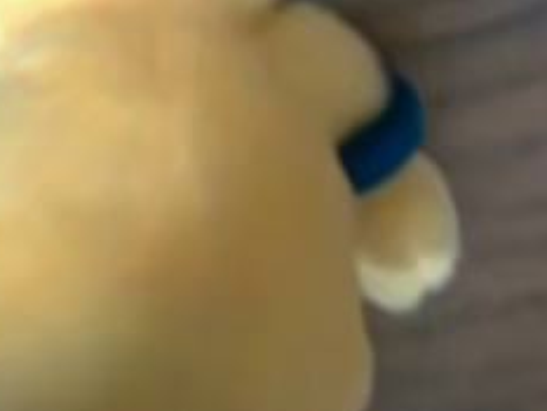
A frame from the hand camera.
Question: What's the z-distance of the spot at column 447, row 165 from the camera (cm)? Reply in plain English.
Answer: Seen from the camera, the spot at column 447, row 165 lies at a depth of 14.2 cm.

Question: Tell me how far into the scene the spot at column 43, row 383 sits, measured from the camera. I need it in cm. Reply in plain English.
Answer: The z-distance from the camera to the spot at column 43, row 383 is 7.1 cm.

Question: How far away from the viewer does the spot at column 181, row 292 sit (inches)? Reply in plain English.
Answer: Relative to the camera, the spot at column 181, row 292 sits at a depth of 2.9 in.

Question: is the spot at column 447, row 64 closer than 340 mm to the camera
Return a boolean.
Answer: True

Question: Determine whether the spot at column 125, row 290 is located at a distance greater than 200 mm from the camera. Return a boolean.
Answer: False

